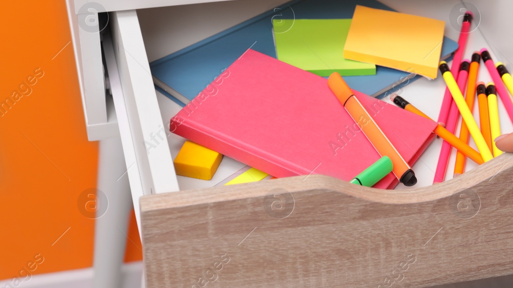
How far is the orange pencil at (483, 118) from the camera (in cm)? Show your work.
Edge pixels: (482, 83), (489, 151)
Actual span parallel to the image plane: about 5.9 cm
Apparent span = sqrt((489 - 482)^2 + (151 - 83)^2) = 68 px
Focal length: about 1920 px
Depth = focal length * actual span / apparent span = 1920 * 5.9 / 68 = 166.6 cm
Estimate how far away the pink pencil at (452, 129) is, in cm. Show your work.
Edge pixels: (467, 59), (437, 182)
Actual span parallel to the image plane: about 10.9 cm
Apparent span = sqrt((467 - 437)^2 + (182 - 59)^2) = 127 px
Depth = focal length * actual span / apparent span = 1920 * 10.9 / 127 = 164.8 cm
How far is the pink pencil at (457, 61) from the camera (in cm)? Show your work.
Edge pixels: (469, 11), (441, 122)
Actual span parallel to the image plane: about 10.4 cm
Apparent span = sqrt((469 - 441)^2 + (122 - 11)^2) = 114 px
Depth = focal length * actual span / apparent span = 1920 * 10.4 / 114 = 175.2 cm
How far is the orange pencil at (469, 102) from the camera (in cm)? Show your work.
Edge pixels: (476, 52), (458, 174)
Actual span parallel to the image plane: about 10.8 cm
Apparent span = sqrt((476 - 458)^2 + (174 - 52)^2) = 123 px
Depth = focal length * actual span / apparent span = 1920 * 10.8 / 123 = 168.6 cm
